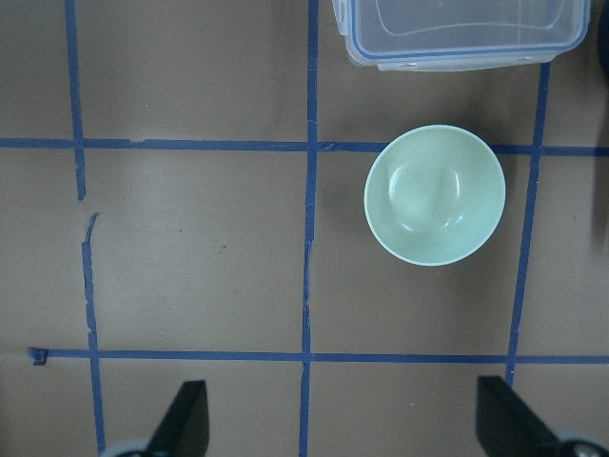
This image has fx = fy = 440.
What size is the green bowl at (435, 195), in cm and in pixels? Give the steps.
True size ~ 13.4 cm
Edge pixels: (363, 195), (505, 195)
Size in the image = 505 - 363 = 142 px
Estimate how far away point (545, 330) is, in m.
0.51
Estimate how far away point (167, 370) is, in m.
0.52
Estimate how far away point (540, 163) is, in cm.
47.0
